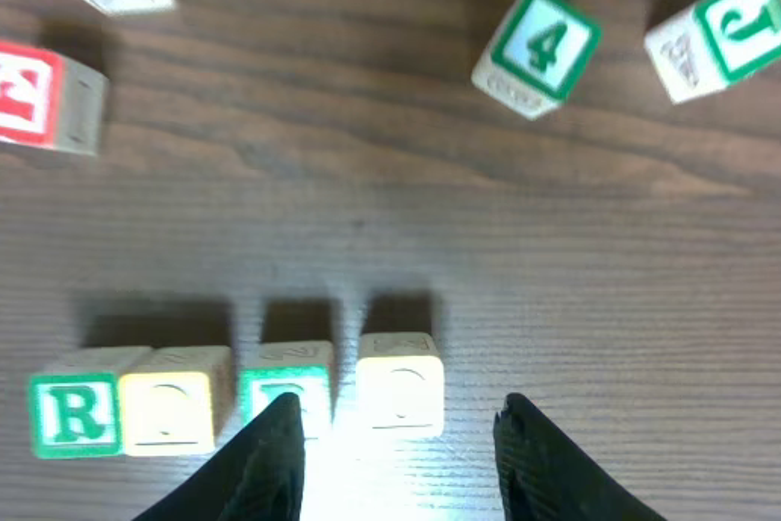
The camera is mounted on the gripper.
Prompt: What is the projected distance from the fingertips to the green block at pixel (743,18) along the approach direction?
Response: 4.5 inches

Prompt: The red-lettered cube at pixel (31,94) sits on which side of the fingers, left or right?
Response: left

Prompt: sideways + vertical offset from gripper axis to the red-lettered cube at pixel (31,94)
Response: left by 4.6 inches, up by 1.9 inches

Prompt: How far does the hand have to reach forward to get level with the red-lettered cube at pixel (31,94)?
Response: 3.5 inches

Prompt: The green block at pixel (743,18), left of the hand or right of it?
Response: right

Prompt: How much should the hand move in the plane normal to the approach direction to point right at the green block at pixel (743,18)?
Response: right by 4.7 inches, up by 2.7 inches

